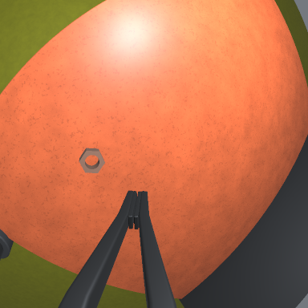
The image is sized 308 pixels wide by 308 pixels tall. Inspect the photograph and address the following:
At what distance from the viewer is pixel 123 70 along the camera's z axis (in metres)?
0.278

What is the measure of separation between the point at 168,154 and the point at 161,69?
0.556 feet

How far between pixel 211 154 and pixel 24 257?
1782mm

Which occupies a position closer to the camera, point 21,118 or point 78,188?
point 21,118

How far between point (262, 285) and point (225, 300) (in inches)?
6.04

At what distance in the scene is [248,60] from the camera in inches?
15.08

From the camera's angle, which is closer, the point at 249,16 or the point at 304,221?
the point at 249,16

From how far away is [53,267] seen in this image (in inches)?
48.45

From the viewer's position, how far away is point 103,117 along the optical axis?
287mm

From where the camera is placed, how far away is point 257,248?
53.9 centimetres

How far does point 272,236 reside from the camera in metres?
0.530

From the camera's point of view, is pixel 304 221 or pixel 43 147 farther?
pixel 304 221

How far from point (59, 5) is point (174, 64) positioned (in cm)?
119.4

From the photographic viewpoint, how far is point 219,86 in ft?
1.195

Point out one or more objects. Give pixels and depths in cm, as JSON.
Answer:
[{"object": "nut", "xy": [95, 167], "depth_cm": 28.9}]

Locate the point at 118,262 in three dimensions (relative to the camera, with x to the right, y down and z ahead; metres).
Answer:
(-0.091, 0.278, 0.381)

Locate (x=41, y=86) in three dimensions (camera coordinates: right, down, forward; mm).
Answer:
(-185, -111, 230)

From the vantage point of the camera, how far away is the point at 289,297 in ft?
1.036
